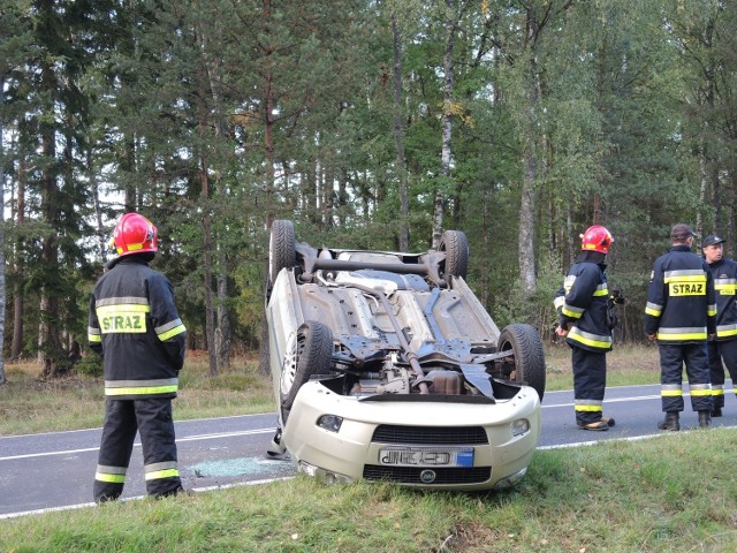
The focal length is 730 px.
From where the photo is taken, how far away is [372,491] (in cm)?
438

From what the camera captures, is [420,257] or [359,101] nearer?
[420,257]

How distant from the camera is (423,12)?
19.3 metres

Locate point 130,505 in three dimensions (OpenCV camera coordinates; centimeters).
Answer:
(-143, 138, 439)

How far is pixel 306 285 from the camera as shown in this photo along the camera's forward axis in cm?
620

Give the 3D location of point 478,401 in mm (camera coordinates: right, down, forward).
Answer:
(663, 753, 4391)

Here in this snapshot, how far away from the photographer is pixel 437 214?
21.9 m

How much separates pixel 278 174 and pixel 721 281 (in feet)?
34.9

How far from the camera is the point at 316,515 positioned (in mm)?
4195

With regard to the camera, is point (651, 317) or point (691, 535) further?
point (651, 317)

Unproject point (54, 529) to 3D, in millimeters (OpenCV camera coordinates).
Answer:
(-1642, 1323, 3811)

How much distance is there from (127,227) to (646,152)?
22563mm

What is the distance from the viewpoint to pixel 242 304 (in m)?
24.5

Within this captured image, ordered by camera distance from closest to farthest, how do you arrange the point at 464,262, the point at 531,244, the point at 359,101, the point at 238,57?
the point at 464,262, the point at 238,57, the point at 531,244, the point at 359,101

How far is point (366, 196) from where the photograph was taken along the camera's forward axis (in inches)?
1157

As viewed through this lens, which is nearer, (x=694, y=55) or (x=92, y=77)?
(x=92, y=77)

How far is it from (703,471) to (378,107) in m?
19.6

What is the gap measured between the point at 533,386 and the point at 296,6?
13.5m

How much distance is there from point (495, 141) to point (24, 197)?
1765cm

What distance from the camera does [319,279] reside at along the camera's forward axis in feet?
21.2

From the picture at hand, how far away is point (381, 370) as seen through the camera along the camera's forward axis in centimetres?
515

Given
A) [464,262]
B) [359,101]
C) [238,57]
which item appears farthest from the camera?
[359,101]

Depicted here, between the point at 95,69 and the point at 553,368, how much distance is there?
49.3ft
